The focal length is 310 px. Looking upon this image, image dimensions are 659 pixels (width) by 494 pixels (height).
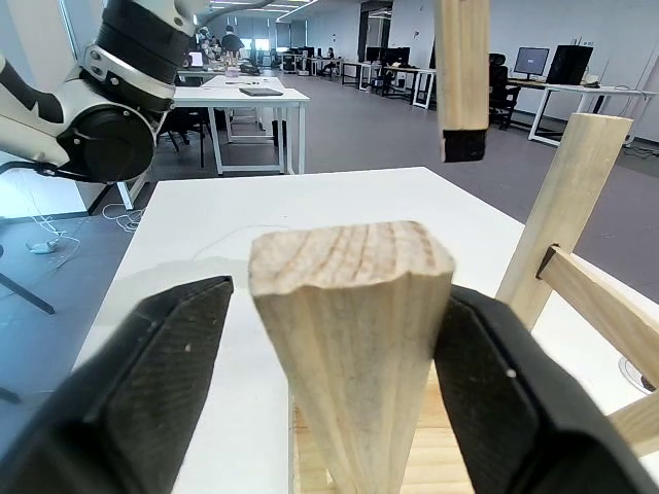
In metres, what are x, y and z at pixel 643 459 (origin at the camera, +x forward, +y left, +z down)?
(0.241, -0.251, 0.155)

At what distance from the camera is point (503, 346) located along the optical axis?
63 millimetres

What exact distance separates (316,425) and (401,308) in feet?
0.194

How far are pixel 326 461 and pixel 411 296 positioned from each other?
0.319ft

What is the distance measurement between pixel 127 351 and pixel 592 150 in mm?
206

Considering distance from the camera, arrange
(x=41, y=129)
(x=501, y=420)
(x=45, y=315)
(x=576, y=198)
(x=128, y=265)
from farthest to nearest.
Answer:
(x=45, y=315)
(x=128, y=265)
(x=41, y=129)
(x=576, y=198)
(x=501, y=420)

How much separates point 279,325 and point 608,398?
372mm

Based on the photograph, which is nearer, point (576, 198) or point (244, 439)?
point (576, 198)

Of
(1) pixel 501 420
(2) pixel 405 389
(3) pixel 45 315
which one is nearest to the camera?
(1) pixel 501 420

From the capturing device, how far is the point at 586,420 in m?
0.054

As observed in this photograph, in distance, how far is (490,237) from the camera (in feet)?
1.794

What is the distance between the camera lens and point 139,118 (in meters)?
0.272

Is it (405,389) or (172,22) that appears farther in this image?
(172,22)

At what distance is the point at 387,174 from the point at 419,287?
78.2cm

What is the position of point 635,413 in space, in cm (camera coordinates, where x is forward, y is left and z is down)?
(16.0, -16.0, 7.7)

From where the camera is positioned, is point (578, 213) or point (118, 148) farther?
point (118, 148)

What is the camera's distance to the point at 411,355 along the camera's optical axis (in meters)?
0.081

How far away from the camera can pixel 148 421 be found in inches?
2.38

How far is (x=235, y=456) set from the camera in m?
0.231

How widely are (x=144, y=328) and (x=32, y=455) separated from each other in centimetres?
2.5

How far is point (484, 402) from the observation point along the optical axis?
6.6cm

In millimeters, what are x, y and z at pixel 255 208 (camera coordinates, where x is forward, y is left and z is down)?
(606, 141, -110)

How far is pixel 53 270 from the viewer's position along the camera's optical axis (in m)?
1.518
